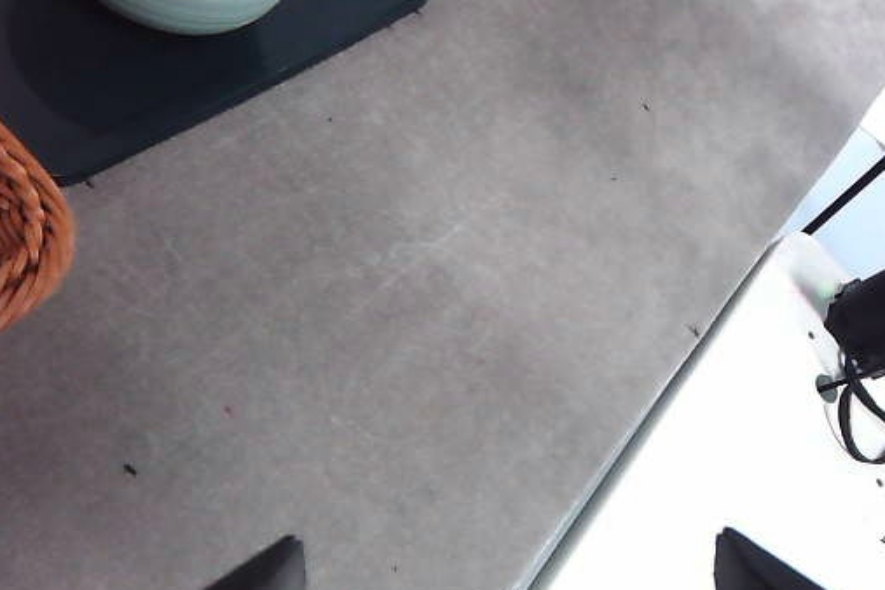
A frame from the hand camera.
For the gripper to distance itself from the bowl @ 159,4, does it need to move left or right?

right

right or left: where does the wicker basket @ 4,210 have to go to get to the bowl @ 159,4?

right

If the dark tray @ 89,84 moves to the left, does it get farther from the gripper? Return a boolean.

true

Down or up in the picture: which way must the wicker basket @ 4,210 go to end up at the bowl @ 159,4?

up

